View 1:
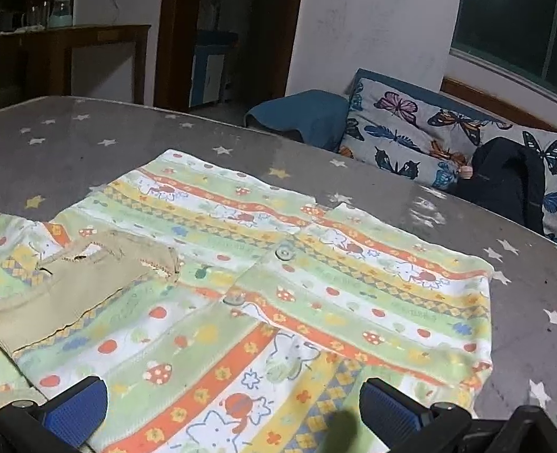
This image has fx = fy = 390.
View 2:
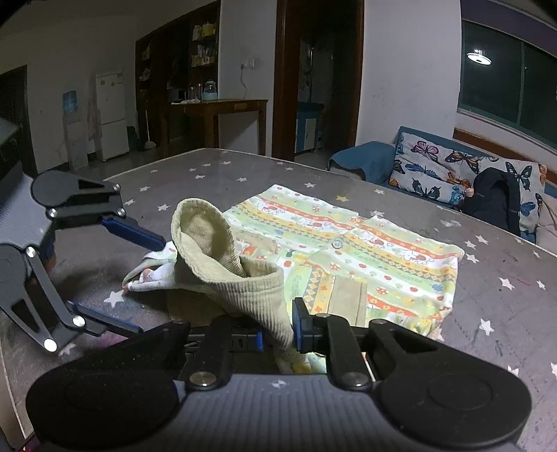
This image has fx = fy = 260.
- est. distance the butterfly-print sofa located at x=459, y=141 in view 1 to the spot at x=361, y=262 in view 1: 4.8 ft
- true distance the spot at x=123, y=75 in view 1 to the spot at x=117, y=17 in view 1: 1.4 ft
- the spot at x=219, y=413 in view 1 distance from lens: 0.5 ft
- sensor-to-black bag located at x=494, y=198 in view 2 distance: 3.3 ft
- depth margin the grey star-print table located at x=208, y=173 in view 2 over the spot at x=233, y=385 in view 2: 1.6 ft
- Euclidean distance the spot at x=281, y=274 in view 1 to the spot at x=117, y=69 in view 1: 8.3 ft
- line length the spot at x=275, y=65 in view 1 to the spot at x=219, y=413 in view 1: 6.7 ft
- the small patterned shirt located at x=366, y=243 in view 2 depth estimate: 1.1 ft
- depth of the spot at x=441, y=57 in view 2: 4.0 ft
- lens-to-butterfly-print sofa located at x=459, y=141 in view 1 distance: 5.0 ft
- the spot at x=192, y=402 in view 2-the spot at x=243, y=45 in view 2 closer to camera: the spot at x=192, y=402 in view 2
